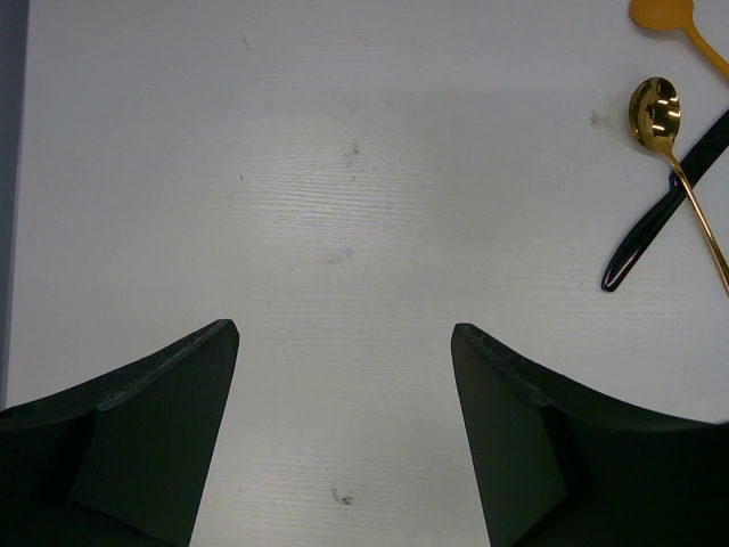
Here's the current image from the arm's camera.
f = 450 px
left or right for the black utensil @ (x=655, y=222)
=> Confirmed: right.
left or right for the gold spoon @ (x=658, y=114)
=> Confirmed: right.
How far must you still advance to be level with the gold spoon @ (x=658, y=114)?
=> 21.9 cm more.
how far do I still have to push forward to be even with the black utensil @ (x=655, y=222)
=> The black utensil @ (x=655, y=222) is 16.6 cm ahead.
